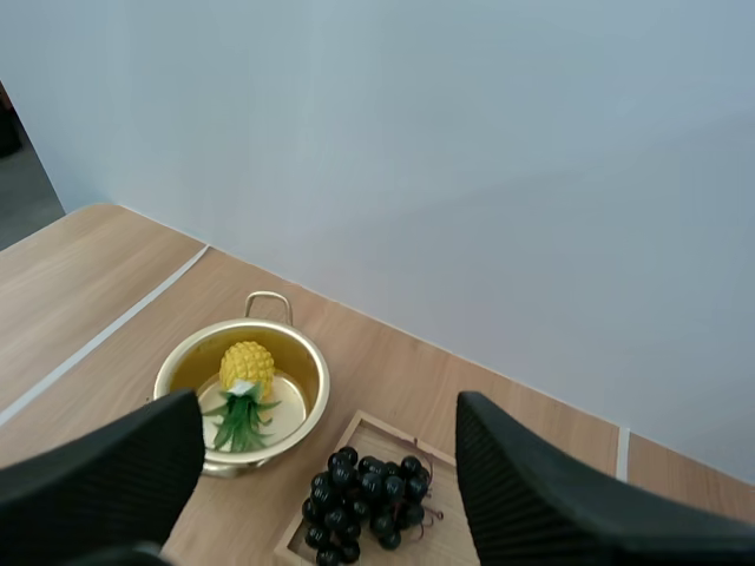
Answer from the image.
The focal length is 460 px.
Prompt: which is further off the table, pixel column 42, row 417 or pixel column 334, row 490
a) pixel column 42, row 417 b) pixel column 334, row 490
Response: b

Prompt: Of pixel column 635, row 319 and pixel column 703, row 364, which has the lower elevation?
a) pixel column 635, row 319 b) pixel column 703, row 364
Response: b

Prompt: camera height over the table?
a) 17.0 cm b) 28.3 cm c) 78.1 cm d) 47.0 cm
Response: d

